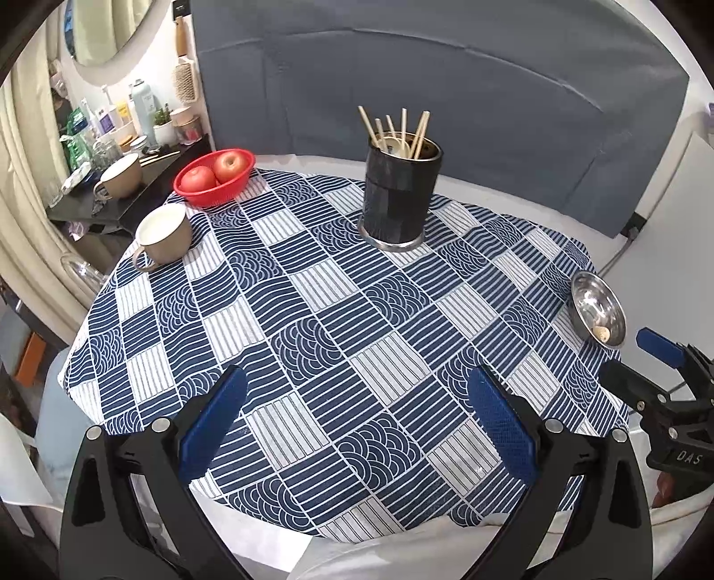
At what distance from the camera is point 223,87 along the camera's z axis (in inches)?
17.82

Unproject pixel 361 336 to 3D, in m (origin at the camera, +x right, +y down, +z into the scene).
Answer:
(0.006, 0.058, 0.345)

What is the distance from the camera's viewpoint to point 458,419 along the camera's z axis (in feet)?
0.937

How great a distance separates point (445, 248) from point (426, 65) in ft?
1.169

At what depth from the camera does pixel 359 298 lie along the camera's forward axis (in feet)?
1.239

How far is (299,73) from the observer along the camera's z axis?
42.5 cm

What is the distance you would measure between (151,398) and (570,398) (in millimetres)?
588

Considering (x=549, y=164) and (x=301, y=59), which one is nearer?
(x=301, y=59)

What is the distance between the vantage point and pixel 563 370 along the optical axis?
12.61 inches

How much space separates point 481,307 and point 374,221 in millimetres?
209

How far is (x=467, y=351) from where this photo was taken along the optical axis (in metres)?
0.339

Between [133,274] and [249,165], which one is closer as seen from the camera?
[133,274]

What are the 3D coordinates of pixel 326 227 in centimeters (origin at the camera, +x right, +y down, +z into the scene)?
(-5.0, -10.6, 45.5)

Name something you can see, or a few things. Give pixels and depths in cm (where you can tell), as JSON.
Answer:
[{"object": "black holder", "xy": [400, 196], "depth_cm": 35.4}, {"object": "tabletop", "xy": [311, 321], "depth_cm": 35.2}, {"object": "chopsticks", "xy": [404, 125]}, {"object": "cup", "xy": [164, 234], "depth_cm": 34.4}]

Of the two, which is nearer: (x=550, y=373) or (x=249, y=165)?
(x=550, y=373)

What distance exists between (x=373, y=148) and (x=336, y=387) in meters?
0.301

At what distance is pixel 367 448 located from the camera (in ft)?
0.867

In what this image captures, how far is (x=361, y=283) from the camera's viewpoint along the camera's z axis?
39.3 cm
